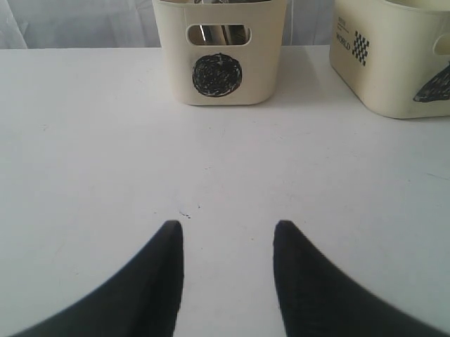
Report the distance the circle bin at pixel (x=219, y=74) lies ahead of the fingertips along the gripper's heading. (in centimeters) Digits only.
36.7
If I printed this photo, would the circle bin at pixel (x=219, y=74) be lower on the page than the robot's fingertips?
no
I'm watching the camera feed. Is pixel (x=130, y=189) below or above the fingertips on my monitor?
above
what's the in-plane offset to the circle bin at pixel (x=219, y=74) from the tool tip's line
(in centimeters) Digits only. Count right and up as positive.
-0.8, 0.9
